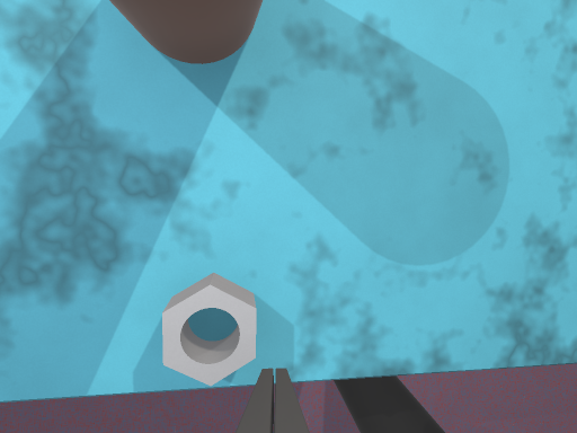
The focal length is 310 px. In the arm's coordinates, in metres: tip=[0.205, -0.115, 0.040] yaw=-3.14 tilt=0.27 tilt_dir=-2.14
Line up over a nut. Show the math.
Nut: pixel (203, 352)
Going straight down, the gripper lands at: (265, 335)
Error right in the image ~ -0.029 m
Error up in the image ~ 0.000 m
Image right, in the arm's axes = (cos(yaw), sin(yaw)) = (cos(-3.14), sin(-3.14)) = (-1.000, -0.002)
Image up, in the arm's axes = (-sin(yaw), cos(yaw)) = (0.002, -1.000)
Move = error right * image right + error up * image up = -0.029 * (-1.000, -0.002) + 0.000 * (0.002, -1.000) = (0.029, 0.000) m
Goal = tip + move = (0.205, -0.115) + (0.029, 0.000) = (0.234, -0.115) m
Length of the move = sqrt(0.029**2 + 0.000**2) = 0.029 m
Lined up already (within 0.02 m)? 0.029 >= 0.02, so no
